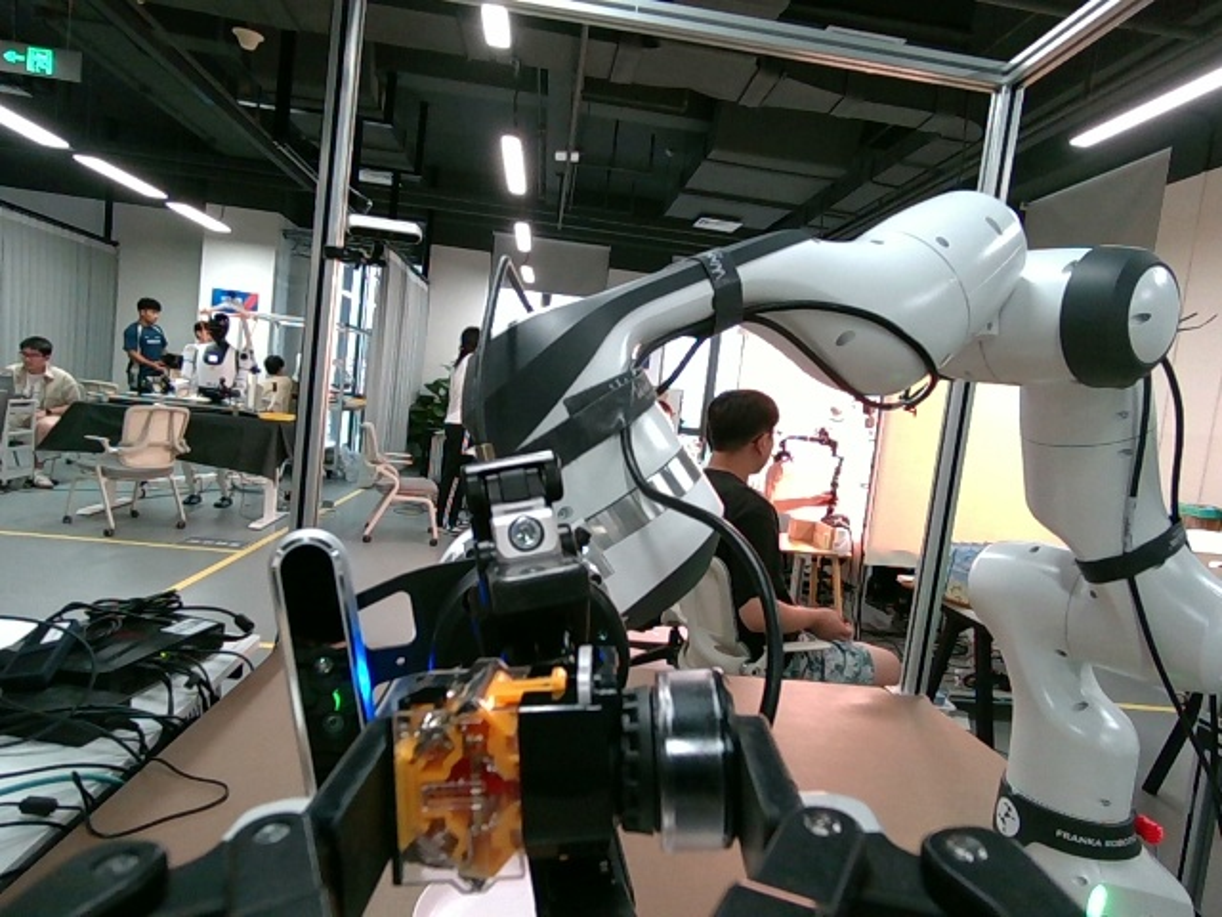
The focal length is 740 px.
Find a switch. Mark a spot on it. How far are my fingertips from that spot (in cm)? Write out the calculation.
Where the fingertips would meet: at (570, 746), depth ≈ 16.4 cm
Switch: at (455, 772), depth ≈ 13.7 cm
Forward = object depth − fingertip depth = 13.7 − 16.4 = -2.7 cm
Right of the fingertips ≈ -2.0 cm
Down from the fingertips ≈ -0.5 cm
Distance = √(forward² + right² + down²) = √((-2.7)² + (-2.0)² + (-0.5)²) = 3.4 cm
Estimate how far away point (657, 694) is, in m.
0.149
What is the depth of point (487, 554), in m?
0.239
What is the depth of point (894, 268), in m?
0.501
